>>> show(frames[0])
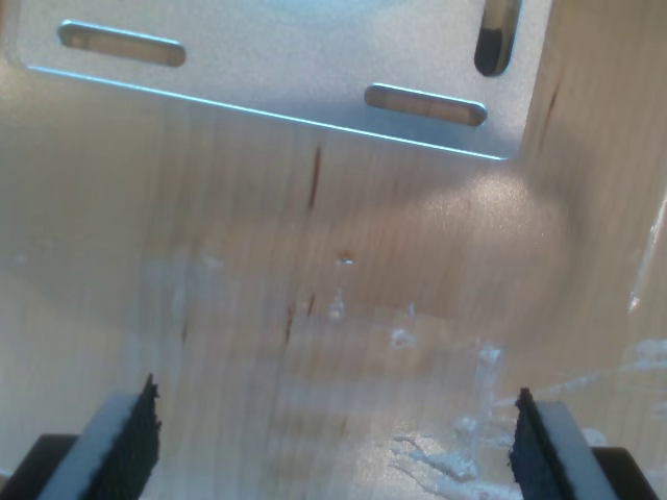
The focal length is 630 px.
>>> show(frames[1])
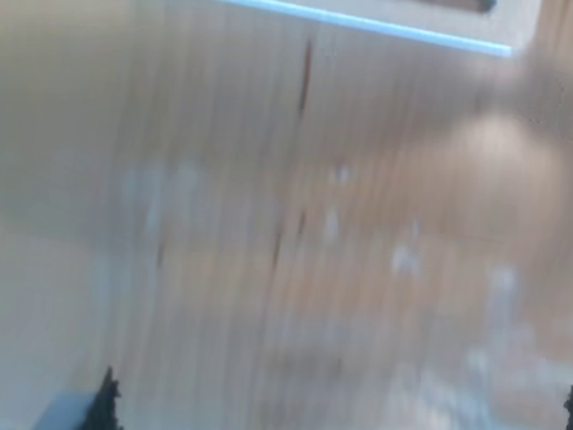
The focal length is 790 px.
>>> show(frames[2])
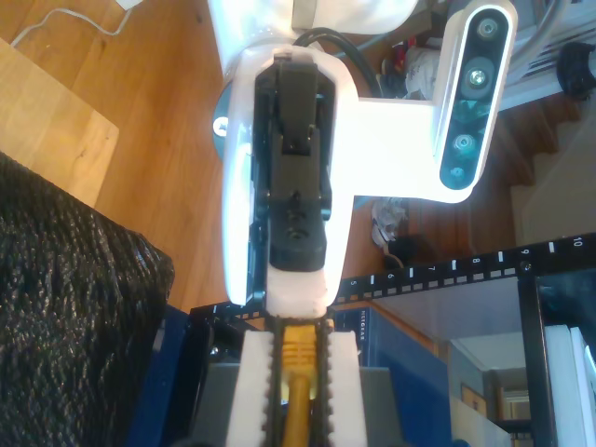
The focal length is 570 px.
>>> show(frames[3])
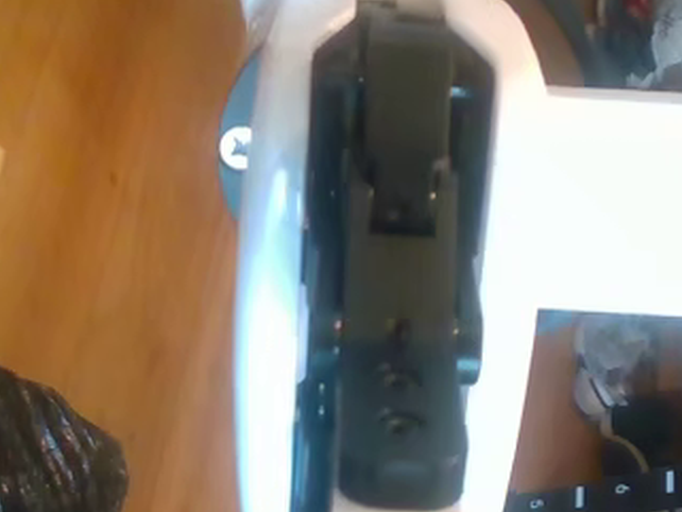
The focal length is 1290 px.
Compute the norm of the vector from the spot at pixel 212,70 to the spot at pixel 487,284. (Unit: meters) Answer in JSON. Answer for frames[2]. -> {"answer_m": 1.999}
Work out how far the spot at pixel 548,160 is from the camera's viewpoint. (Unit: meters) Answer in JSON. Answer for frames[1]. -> {"answer_m": 0.189}
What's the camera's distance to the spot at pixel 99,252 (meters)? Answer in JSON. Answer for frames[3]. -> {"answer_m": 2.015}
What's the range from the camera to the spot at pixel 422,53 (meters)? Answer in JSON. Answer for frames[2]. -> {"answer_m": 3.592}
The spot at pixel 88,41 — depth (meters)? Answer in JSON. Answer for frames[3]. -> {"answer_m": 2.109}
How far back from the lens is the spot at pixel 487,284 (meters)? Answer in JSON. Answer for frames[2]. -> {"answer_m": 0.538}
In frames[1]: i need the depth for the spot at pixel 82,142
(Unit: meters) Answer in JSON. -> {"answer_m": 0.193}
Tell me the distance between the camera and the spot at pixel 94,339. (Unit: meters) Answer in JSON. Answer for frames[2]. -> {"answer_m": 0.554}
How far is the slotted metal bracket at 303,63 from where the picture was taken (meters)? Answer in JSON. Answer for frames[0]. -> {"answer_m": 0.160}
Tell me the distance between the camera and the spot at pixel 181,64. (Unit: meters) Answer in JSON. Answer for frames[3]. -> {"answer_m": 2.287}
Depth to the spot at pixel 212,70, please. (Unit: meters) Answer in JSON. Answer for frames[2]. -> {"answer_m": 2.335}
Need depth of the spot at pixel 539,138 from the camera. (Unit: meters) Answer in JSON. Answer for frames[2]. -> {"answer_m": 3.854}
